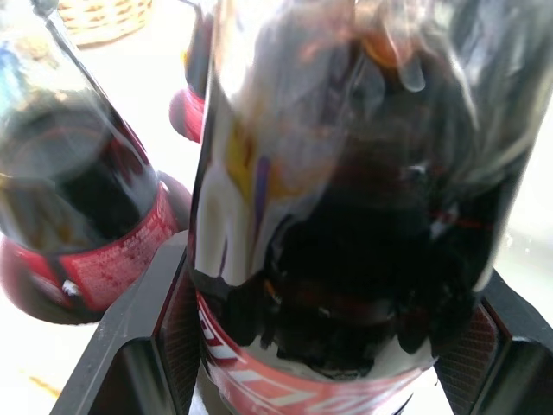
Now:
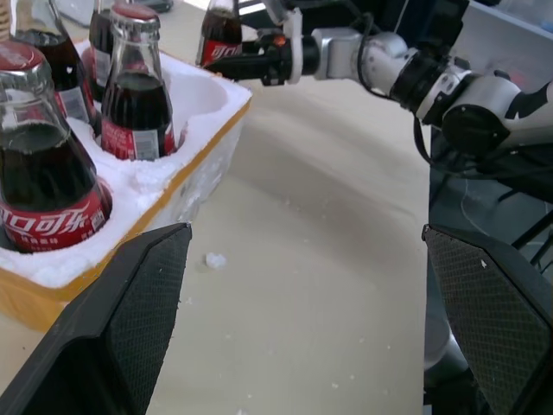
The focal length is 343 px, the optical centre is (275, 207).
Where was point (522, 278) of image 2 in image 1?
on the gripper
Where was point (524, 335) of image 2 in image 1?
on the gripper
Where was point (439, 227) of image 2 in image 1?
on the gripper
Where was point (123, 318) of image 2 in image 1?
on the gripper
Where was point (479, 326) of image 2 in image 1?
on the gripper
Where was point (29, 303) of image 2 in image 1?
out of view
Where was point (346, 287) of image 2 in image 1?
out of view
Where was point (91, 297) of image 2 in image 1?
on the gripper
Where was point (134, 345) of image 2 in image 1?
on the gripper
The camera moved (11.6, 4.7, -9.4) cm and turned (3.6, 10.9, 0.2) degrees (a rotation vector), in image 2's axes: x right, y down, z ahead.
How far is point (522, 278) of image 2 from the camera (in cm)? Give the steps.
In image 1: it moves with the camera, so can't triangulate
Depth ≈ 6.4 cm
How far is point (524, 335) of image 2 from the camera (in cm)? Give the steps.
In image 1: it moves with the camera, so can't triangulate
Depth ≈ 6.0 cm
